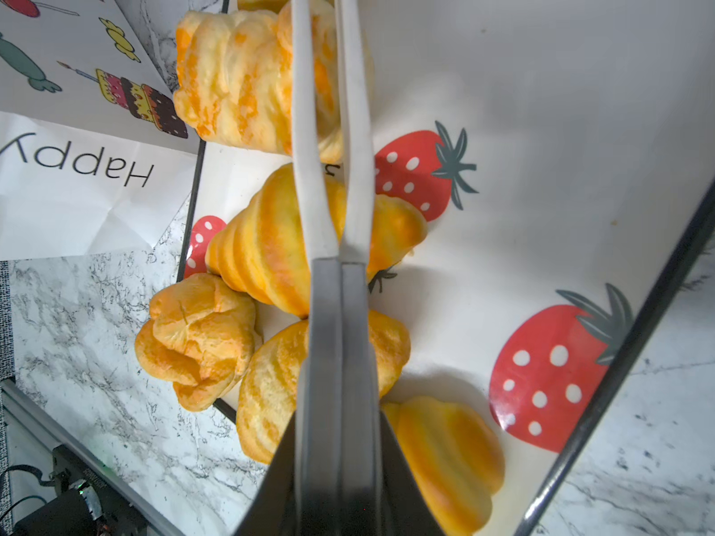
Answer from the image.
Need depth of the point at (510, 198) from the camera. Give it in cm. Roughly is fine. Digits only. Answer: 15
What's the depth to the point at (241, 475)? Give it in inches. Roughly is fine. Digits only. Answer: 10
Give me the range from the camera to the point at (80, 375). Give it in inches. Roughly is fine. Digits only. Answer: 14
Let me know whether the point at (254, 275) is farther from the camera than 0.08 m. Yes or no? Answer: yes
